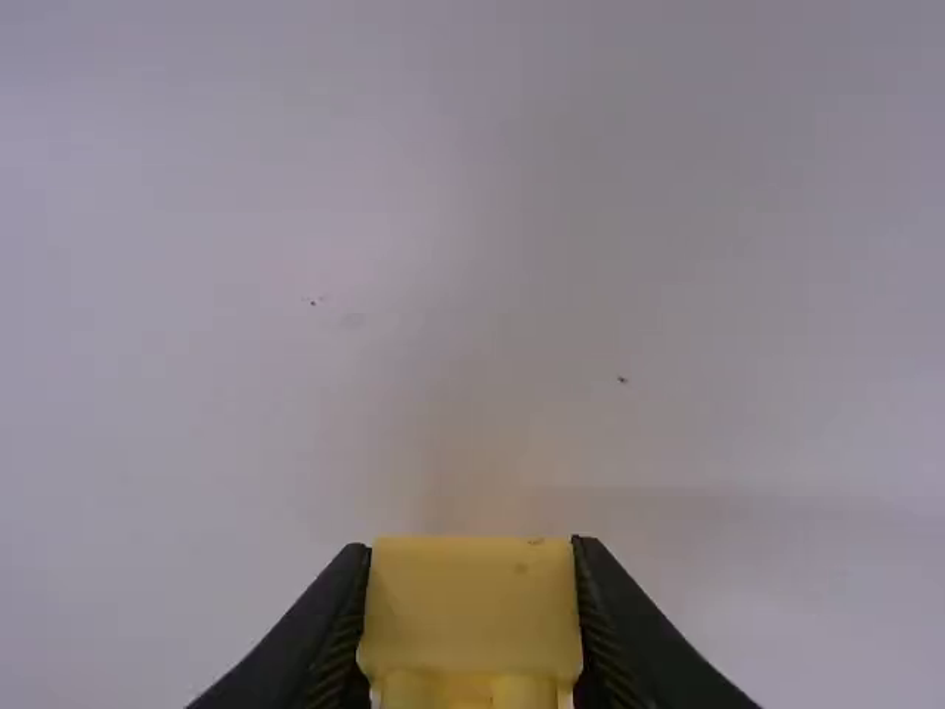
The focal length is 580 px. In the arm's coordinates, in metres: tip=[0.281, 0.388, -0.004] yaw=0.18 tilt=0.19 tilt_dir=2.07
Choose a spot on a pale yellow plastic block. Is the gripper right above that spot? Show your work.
Pale yellow plastic block: pixel (470, 607)
Going straight down, the gripper lands at: (478, 573)
Offset right in the image ~ -0.001 m
Offset up in the image ~ 0.002 m
Image right, in the arm's axes = (cos(yaw), sin(yaw)) = (cos(0.18), sin(0.18)) = (0.984, 0.179)
Image up, in the arm's axes = (-sin(yaw), cos(yaw)) = (-0.179, 0.984)
Move = offset right * image right + offset up * image up = -0.001 * (0.984, 0.179) + 0.002 * (-0.179, 0.984) = (-0.001, 0.002) m
Target = tip + move = (0.281, 0.388) + (-0.001, 0.002) = (0.280, 0.390) m
Distance to move = sqrt((-0.001)**2 + 0.002**2) = 0.002 m
Lined up (within 0.02 m)? 0.002 < 0.02, so yes
